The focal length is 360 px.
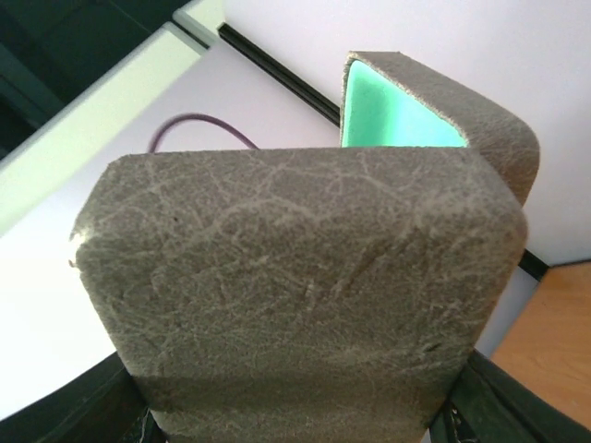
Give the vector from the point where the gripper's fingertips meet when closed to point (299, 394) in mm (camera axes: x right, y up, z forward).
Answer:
(-1, -3, -22)

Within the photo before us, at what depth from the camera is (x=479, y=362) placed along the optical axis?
73 mm

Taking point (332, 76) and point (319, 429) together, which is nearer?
point (319, 429)

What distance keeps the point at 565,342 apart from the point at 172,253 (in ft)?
2.18

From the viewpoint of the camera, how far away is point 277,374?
0.222 feet

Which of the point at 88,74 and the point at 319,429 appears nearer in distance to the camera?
the point at 319,429

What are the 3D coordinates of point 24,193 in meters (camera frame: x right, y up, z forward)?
(-0.672, 0.066, 0.886)

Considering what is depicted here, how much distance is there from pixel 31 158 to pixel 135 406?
1.08 metres

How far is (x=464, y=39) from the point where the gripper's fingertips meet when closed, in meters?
0.54

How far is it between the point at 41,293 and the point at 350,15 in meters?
0.79

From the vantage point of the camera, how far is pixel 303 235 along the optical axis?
4.8 centimetres

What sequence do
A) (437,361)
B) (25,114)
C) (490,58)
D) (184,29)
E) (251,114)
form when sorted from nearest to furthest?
(437,361)
(490,58)
(251,114)
(184,29)
(25,114)

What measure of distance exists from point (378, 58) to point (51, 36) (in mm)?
2684

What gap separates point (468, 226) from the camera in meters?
0.05

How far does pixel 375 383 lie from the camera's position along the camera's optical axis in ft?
0.23

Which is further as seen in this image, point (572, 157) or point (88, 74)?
point (88, 74)

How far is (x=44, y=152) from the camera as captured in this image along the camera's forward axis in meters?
0.92

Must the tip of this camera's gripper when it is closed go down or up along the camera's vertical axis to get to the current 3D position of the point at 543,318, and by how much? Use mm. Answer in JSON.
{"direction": "down", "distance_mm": 138}

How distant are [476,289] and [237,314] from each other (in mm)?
37

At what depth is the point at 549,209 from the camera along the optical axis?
634 mm

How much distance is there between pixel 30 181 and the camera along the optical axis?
35.24 inches

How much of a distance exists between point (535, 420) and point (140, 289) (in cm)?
6.2

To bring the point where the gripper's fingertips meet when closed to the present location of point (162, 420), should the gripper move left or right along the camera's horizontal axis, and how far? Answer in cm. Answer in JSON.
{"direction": "left", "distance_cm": 3.1}

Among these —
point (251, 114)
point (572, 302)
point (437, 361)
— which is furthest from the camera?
point (251, 114)

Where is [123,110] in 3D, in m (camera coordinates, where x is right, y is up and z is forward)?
(-0.452, 0.288, 0.943)

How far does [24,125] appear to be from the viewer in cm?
211.2

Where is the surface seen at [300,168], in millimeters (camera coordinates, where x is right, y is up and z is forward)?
(1, 8, 55)
